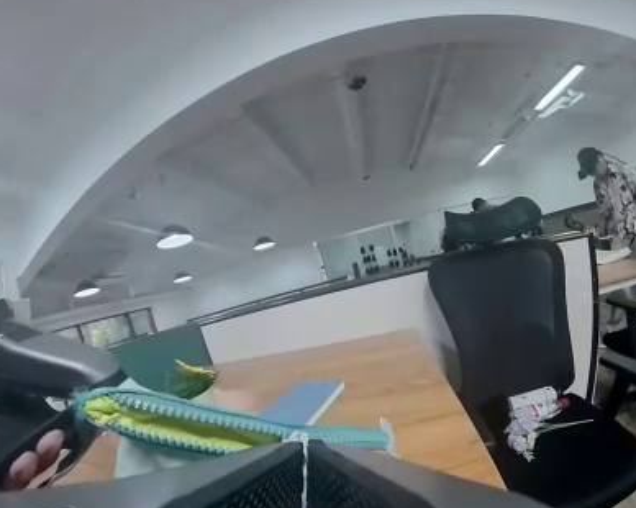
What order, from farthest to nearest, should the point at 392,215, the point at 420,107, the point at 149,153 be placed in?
the point at 392,215 → the point at 420,107 → the point at 149,153

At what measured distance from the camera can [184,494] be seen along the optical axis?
42mm

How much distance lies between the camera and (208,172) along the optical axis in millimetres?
3971

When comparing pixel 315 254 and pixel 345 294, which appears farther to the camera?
pixel 315 254

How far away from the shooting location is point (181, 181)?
12.246 ft

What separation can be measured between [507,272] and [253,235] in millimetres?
5715

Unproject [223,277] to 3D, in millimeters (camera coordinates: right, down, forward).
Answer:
(-2394, 538, 6083)

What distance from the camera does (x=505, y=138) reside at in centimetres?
423.9

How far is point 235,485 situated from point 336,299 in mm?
908

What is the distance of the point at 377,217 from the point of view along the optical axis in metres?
5.72

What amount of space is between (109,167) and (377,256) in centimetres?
545.7

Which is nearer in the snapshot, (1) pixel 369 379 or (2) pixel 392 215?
(1) pixel 369 379

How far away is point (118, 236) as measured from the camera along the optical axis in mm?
3735

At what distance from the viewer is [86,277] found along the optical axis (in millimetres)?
4029

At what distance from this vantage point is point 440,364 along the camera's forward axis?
2.779 ft

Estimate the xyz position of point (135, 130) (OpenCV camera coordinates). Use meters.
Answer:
(-1.084, -0.825, 1.316)

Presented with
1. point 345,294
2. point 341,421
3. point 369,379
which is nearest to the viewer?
point 341,421

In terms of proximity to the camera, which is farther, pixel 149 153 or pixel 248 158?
pixel 248 158

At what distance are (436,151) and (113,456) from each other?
6166mm

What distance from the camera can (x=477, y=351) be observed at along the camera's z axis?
0.70 meters

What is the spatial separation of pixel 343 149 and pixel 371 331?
14.544 ft

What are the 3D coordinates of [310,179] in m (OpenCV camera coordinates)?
(-0.151, -1.613, 5.472)

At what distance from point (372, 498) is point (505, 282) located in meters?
0.93
